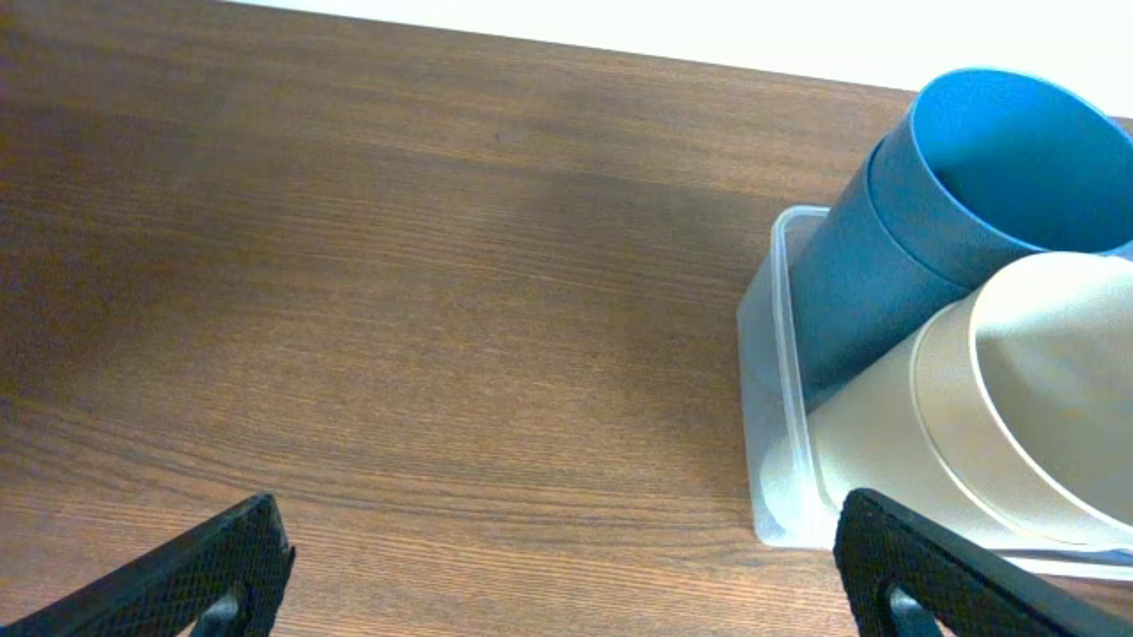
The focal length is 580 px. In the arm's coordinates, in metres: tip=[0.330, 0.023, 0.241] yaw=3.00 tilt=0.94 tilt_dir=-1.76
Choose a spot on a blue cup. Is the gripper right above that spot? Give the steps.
Blue cup: at (1001, 174)
Spot straight below the gripper: (535, 590)
Error right in the picture ≈ 0.207 m
Error up in the picture ≈ 0.169 m
Picture right, in the arm's axes = (cos(yaw), sin(yaw)) = (cos(3.00), sin(3.00)) = (-0.990, 0.141)
Picture up, in the arm's axes = (-sin(yaw), cos(yaw)) = (-0.141, -0.990)
Move = error right × picture right + error up × picture up = 0.207 × (-0.990, 0.141) + 0.169 × (-0.141, -0.990) = (-0.229, -0.138) m
New position = tip + move = (0.330, 0.023) + (-0.229, -0.138) = (0.101, -0.115) m
Distance to move = √((-0.229)² + (-0.138)²) = 0.267 m
Lined up (within 0.02 m)? 0.267 ≥ 0.02, so no
